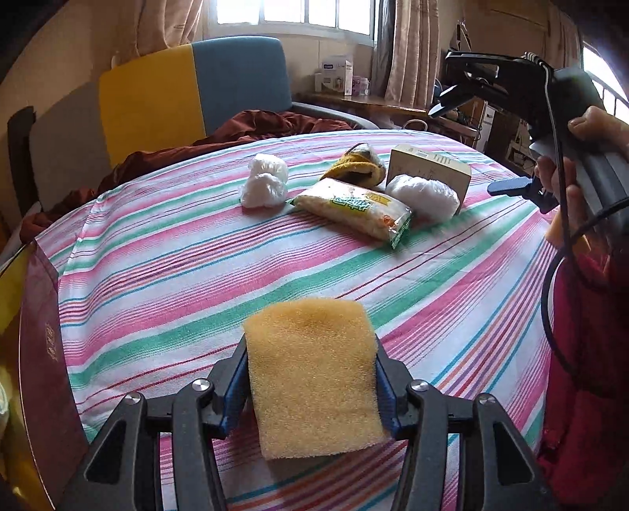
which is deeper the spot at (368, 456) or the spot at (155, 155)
That's the spot at (155, 155).
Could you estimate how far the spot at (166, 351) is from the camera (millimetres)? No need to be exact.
The spot at (166, 351) sits about 118 millimeters away.
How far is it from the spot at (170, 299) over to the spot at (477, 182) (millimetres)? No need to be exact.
Roughly 467 millimeters in a straight line.
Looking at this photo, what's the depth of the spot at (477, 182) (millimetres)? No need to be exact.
About 328 millimeters.
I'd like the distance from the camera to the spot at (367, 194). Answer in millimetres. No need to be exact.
204 millimeters, roughly.
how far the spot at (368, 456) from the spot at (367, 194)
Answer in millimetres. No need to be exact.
Looks like 196 millimeters.
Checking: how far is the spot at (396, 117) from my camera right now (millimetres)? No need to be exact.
936 millimeters.
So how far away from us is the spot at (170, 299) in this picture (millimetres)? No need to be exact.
The depth is 145 millimeters.
